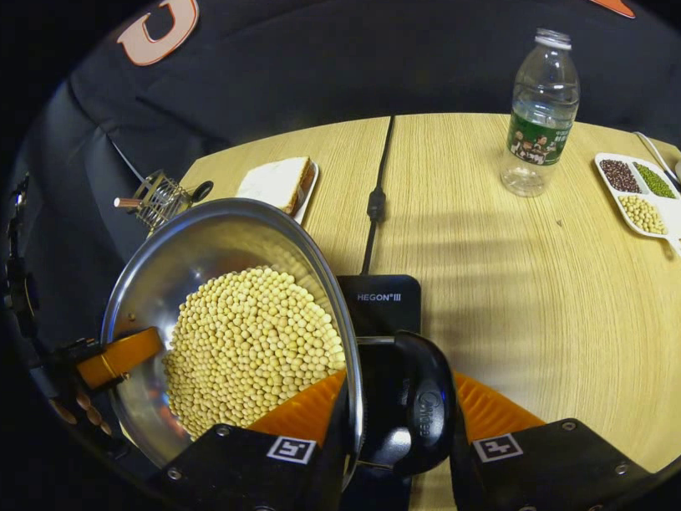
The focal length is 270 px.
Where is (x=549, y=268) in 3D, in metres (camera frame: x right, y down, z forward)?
(0.195, 0.014, 0.195)

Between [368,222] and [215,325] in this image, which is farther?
[368,222]

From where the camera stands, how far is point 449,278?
229 mm

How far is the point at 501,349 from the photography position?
17.8 cm

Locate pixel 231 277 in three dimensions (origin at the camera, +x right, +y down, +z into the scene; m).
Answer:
(-0.099, 0.022, 0.227)

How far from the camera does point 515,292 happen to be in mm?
198

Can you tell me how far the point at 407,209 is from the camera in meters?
0.28

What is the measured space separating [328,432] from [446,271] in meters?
0.20

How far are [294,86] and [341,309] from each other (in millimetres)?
509

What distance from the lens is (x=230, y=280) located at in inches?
8.92

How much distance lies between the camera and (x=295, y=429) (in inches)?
3.05

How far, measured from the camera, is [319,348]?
164 mm

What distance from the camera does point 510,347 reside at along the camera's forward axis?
0.18 metres

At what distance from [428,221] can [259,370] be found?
22.5 centimetres

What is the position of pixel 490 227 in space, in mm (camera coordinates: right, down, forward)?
(151, -34, 239)

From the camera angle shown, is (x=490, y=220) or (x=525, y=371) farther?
(x=490, y=220)

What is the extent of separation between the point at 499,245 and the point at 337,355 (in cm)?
19.0

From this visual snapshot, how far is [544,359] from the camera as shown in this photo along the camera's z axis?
0.519 ft

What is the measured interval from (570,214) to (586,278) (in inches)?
3.51

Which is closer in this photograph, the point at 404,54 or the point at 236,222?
the point at 236,222

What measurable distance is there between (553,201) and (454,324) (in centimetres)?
19.8
